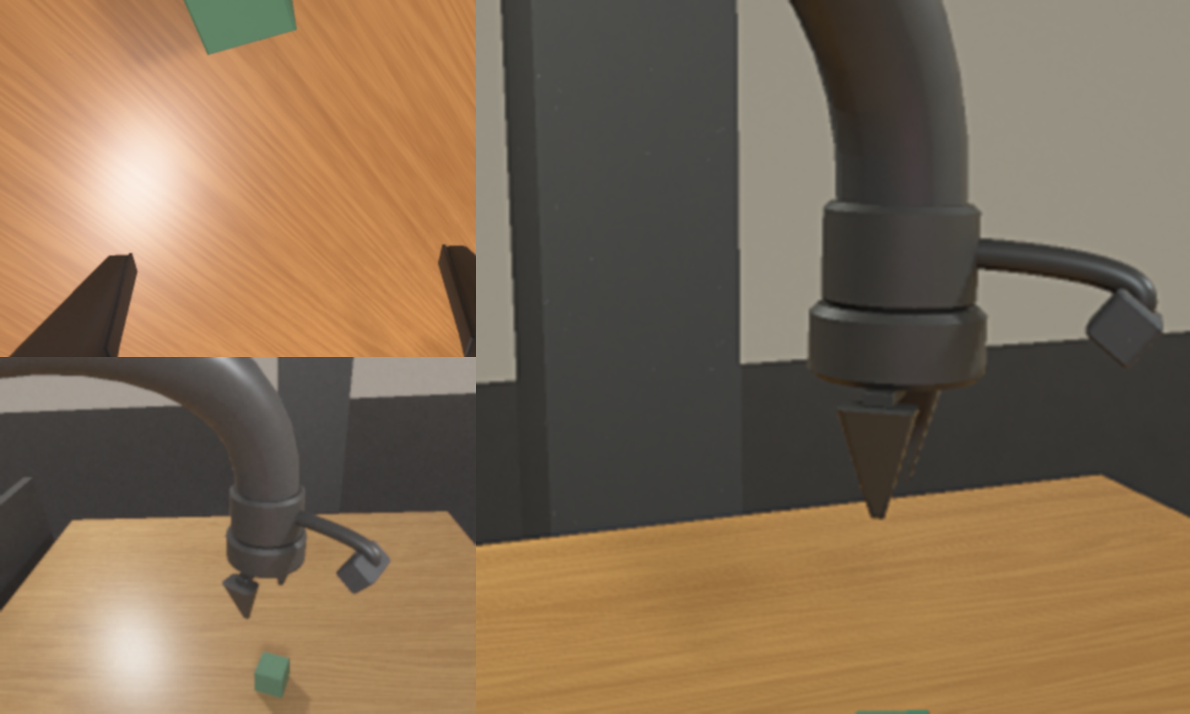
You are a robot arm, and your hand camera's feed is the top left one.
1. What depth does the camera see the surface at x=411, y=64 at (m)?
0.252 metres
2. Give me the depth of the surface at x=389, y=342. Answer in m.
0.419 metres
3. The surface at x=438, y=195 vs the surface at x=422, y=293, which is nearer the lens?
the surface at x=438, y=195
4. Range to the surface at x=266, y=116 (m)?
0.275 metres
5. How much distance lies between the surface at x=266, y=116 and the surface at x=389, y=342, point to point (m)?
0.235 metres
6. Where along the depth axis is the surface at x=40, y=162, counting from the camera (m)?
0.297 metres
